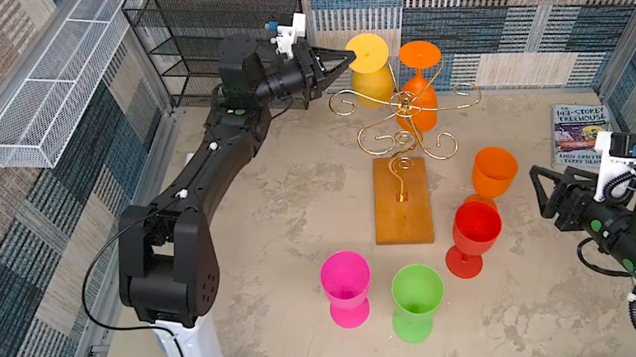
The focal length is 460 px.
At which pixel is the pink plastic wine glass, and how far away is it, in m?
(345, 275), 0.811 m
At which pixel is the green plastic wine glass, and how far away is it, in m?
(418, 291), 0.811 m
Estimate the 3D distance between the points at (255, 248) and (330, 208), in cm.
18.1
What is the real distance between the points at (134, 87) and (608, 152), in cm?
104.2
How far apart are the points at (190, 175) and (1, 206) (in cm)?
38.5
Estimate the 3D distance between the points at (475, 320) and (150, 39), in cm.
97.7
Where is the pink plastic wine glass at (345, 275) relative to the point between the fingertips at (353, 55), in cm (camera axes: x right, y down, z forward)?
-1.5, 38.7, 2.9
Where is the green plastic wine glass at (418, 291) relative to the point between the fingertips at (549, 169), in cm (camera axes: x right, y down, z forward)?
-18.4, 22.5, 12.1
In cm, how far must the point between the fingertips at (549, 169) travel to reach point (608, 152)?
11.5
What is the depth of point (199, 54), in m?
1.166
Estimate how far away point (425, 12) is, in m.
1.092
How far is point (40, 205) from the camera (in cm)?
79.1
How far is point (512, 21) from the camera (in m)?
1.117
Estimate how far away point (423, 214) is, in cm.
98.5
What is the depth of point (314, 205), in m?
1.024
